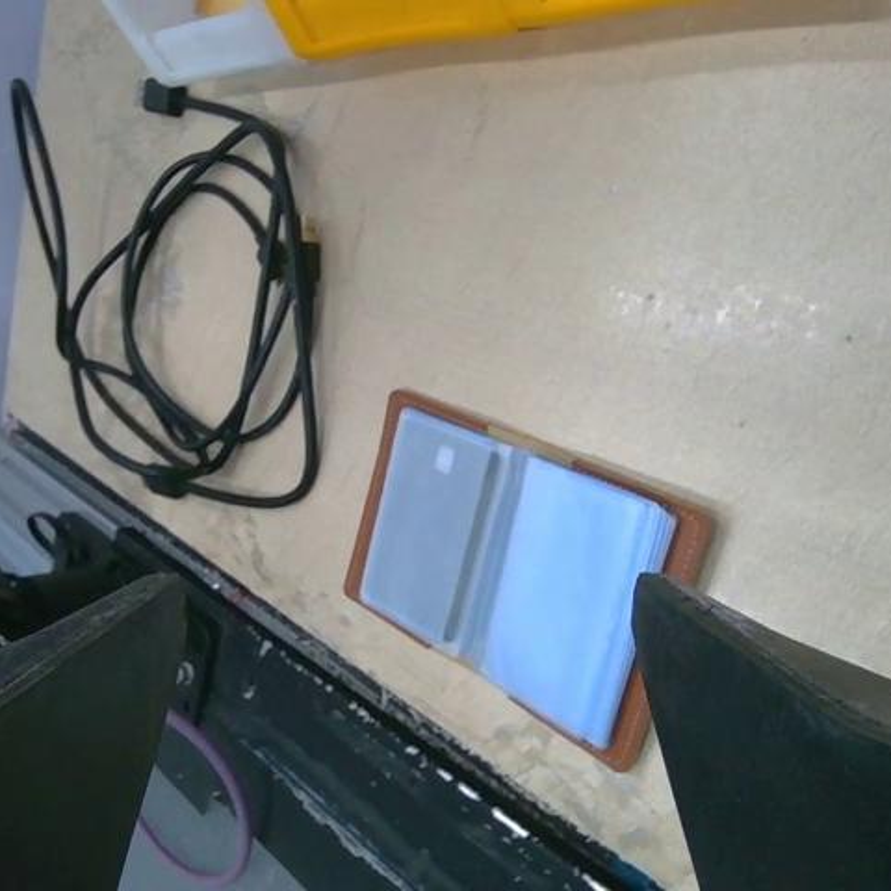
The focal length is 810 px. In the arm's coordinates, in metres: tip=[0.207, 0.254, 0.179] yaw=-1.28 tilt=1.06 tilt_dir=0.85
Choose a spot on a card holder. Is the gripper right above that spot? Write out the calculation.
Card holder: pixel (522, 568)
Where the gripper would land: (747, 543)
Error right in the image ≈ -0.083 m
Error up in the image ≈ -0.015 m
Image right, in the arm's axes = (cos(yaw), sin(yaw)) = (cos(-1.28), sin(-1.28)) = (0.287, -0.958)
Image up, in the arm's axes = (-sin(yaw), cos(yaw)) = (0.958, 0.287)
Move = error right × image right + error up × image up = -0.083 × (0.287, -0.958) + (-0.015) × (0.958, 0.287) = (-0.038, 0.075) m
Goal = tip + move = (0.207, 0.254) + (-0.038, 0.075) = (0.169, 0.329) m
Distance to move = √((-0.038)² + 0.075²) = 0.084 m
Lined up (within 0.02 m)? 0.084 ≥ 0.02, so no
